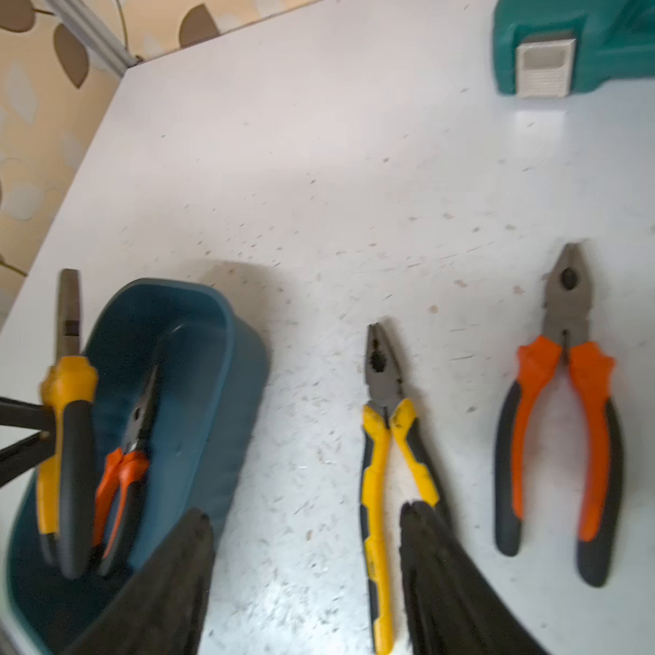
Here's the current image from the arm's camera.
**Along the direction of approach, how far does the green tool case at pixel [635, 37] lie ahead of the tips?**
The green tool case at pixel [635, 37]: 20.4 centimeters.

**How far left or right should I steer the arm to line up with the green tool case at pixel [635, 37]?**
Roughly 19.3 centimeters right.

